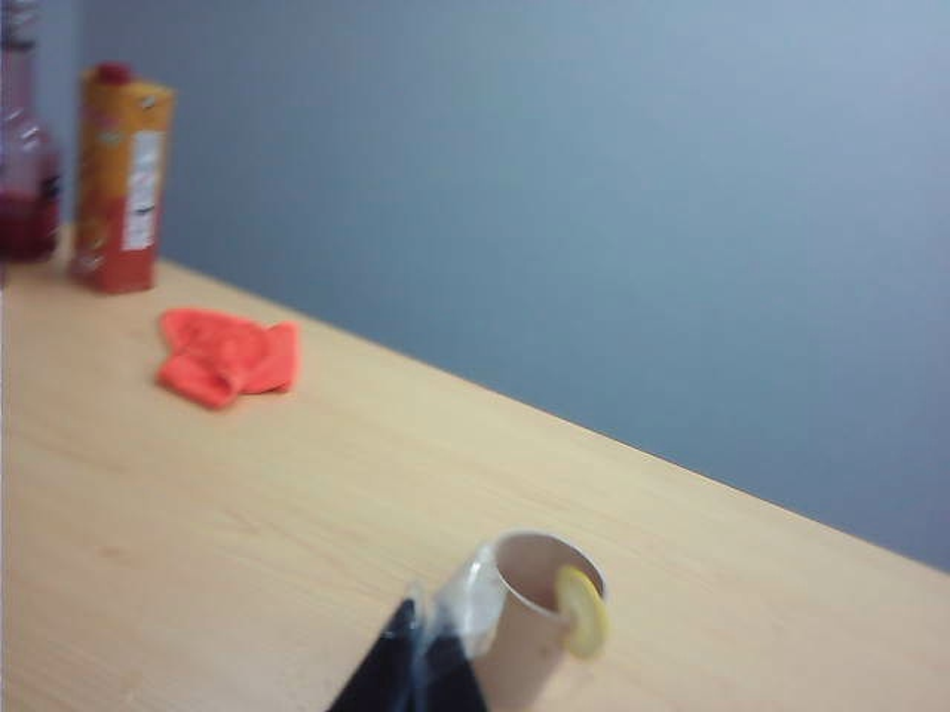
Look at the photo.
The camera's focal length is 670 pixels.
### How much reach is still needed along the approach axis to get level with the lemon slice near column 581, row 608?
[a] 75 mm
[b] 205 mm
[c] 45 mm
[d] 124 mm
b

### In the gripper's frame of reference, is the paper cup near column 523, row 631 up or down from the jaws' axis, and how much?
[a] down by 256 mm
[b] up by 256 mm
a

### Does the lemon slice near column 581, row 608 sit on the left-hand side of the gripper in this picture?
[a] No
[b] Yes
a

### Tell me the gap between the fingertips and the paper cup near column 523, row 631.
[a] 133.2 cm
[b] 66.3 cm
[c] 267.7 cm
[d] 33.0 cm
d

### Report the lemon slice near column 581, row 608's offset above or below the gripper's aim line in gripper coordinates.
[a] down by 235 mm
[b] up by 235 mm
a

